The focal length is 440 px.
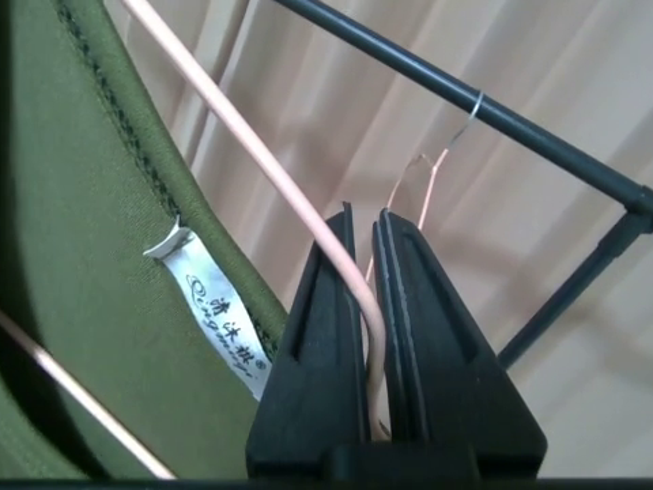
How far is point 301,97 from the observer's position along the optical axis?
64.9 centimetres

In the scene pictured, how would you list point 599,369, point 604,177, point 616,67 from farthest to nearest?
point 599,369 → point 616,67 → point 604,177

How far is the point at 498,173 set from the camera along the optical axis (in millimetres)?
616

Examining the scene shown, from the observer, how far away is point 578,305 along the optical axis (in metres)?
0.670

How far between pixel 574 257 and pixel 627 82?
0.249m

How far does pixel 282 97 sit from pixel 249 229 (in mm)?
250

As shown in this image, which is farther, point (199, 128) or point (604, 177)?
point (199, 128)

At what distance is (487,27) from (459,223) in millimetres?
271

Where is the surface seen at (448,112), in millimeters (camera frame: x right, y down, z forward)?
(169, -183, 602)

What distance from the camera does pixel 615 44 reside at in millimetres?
501

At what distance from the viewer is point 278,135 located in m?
0.689

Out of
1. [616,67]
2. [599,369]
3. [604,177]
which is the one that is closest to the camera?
[604,177]

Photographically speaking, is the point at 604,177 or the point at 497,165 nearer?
the point at 604,177

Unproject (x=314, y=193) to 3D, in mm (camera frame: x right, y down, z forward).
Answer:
(-19, -83, 721)

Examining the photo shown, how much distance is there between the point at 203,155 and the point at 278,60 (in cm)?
21.4

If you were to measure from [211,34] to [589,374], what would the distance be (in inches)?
31.64

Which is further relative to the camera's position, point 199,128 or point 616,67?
point 199,128

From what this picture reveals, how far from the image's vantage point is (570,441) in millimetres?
779

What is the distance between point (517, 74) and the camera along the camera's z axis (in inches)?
21.78

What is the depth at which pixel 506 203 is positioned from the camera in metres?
0.631

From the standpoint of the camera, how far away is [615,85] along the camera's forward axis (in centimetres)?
52.1

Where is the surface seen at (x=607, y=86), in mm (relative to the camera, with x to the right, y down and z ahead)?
(344, -194, 525)

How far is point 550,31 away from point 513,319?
42.7cm
